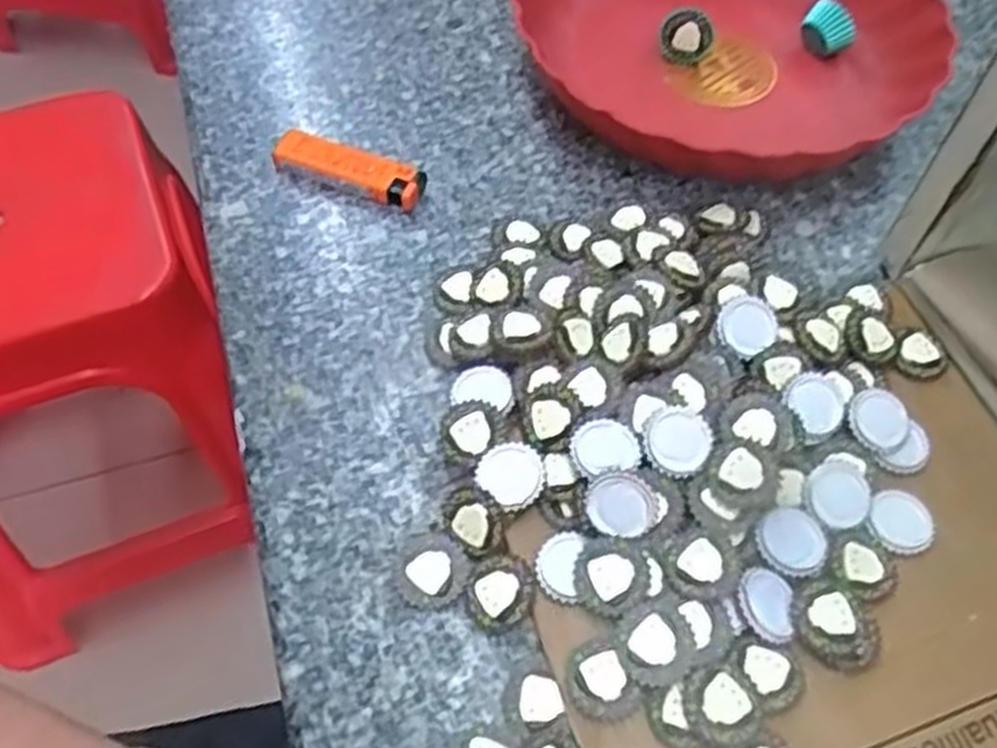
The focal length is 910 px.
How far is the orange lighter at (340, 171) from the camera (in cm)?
47.9
